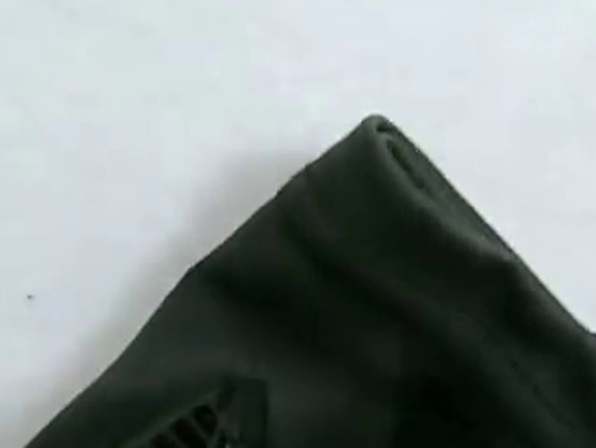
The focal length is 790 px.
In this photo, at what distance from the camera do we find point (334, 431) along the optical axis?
0.129 m

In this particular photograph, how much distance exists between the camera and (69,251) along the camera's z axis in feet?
0.507

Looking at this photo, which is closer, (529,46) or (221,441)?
(221,441)

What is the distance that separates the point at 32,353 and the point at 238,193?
0.051m

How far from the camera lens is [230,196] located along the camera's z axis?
0.502 feet

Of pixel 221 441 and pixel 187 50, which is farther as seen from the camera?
pixel 187 50

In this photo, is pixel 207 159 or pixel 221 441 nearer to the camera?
pixel 221 441

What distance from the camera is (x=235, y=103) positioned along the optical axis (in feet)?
0.504

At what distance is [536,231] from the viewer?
5.85 inches

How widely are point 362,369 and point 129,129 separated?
6.5 centimetres

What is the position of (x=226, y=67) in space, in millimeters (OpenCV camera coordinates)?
(-13, -29, 154)

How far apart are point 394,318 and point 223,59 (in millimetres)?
61

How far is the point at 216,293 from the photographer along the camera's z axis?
0.137 metres

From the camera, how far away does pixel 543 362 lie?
124 mm

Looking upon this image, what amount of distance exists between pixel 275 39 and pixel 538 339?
2.89 inches

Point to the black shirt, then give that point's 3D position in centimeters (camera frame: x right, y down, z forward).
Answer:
(360, 254), at (1.0, 0.5, 12.8)

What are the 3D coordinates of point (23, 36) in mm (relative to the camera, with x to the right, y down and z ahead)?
(-52, -36, 157)

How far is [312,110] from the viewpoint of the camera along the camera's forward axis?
15.2cm
